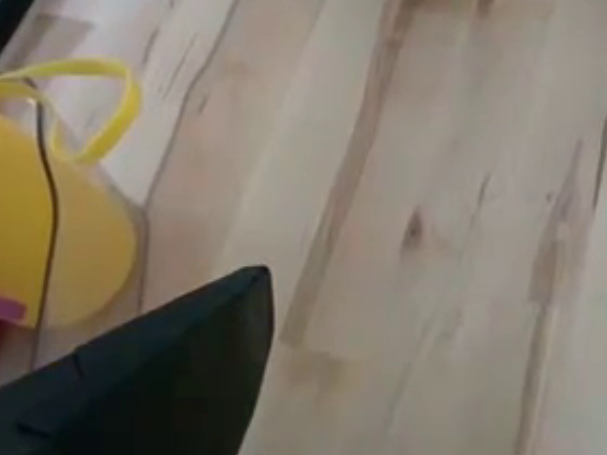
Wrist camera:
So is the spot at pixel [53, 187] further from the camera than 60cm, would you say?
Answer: no
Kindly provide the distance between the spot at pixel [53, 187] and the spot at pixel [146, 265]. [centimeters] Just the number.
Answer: 8.2
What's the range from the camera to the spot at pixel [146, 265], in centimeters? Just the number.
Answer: 37.9
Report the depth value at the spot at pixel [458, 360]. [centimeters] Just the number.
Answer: 31.7
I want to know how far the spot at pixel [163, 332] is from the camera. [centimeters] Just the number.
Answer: 8.7
